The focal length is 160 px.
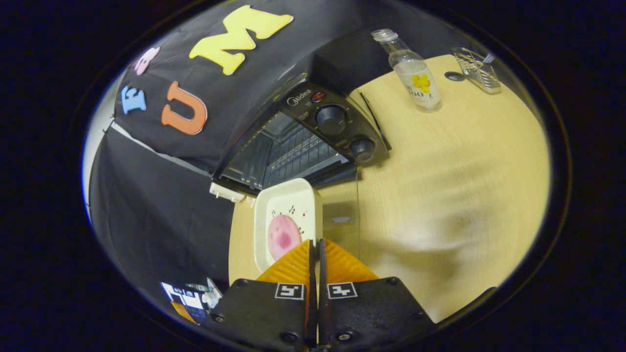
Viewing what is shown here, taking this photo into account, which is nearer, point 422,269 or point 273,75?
point 422,269

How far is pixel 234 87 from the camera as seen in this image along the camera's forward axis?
44.6 centimetres

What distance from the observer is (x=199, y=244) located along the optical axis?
30.37 inches

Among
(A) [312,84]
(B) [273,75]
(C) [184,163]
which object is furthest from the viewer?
(C) [184,163]

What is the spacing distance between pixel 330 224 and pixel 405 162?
0.616 ft

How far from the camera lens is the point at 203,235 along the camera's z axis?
32.12 inches

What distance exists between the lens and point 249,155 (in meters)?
0.411

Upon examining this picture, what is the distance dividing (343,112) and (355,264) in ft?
0.550

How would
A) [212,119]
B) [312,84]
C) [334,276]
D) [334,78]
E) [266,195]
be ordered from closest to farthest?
[334,276] < [312,84] < [334,78] < [266,195] < [212,119]

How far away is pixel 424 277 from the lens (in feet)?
0.428

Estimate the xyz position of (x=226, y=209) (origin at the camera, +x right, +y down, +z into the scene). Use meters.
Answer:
(-0.614, 0.237, 0.961)

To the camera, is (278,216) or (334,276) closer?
(334,276)

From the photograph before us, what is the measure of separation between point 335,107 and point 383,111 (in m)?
0.215

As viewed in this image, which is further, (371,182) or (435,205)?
(371,182)

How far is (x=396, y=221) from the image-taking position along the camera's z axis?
0.205 metres

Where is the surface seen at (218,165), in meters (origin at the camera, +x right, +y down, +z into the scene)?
(-0.210, -0.035, 0.297)

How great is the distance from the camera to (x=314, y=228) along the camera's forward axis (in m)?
0.139

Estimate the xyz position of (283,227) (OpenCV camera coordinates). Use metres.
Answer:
(-0.040, 0.070, 0.189)

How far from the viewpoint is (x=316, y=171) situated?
31.2cm

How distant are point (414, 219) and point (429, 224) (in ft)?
0.081

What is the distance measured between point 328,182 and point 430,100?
0.266m

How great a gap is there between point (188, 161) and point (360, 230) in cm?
109.3

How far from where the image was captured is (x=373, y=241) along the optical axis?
0.217m
